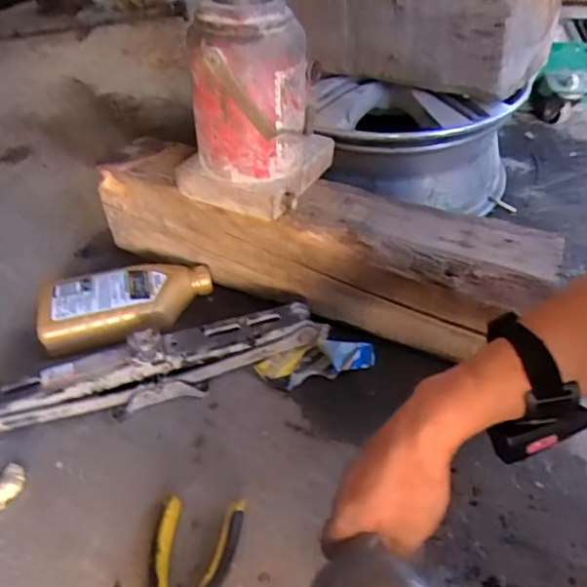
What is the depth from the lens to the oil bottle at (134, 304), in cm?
74.8
